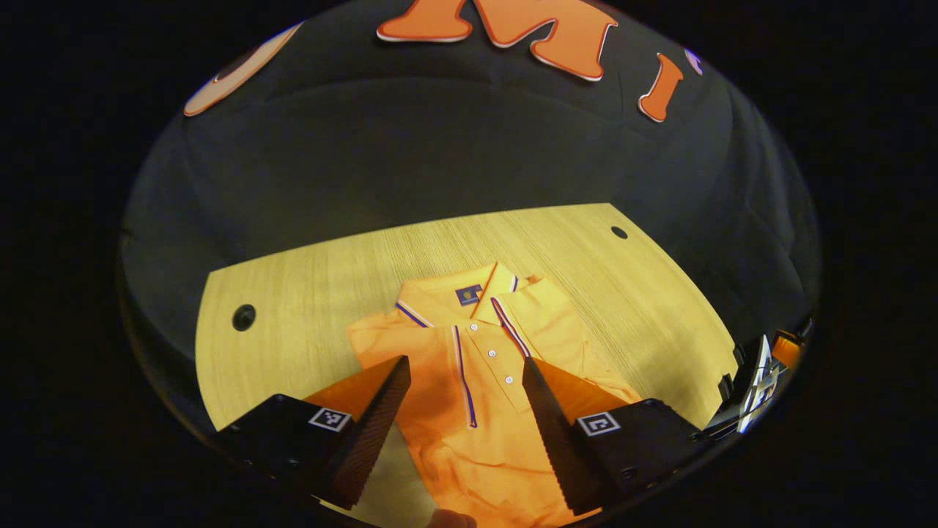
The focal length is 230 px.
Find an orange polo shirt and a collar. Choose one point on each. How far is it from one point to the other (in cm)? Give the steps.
Orange polo shirt: pixel (480, 317), depth ≈ 30.8 cm
Collar: pixel (428, 299), depth ≈ 32.6 cm
Difference across the image ≈ 7.7 cm
Depth difference = 32.6 - 30.8 = 1.8 cm
Straight-line distance = √(difference across the image² + depth difference²) = √(7.7² + 1.8²) = 7.9 cm
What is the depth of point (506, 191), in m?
0.464
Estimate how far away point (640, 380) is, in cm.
25.0
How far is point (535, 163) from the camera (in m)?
0.418
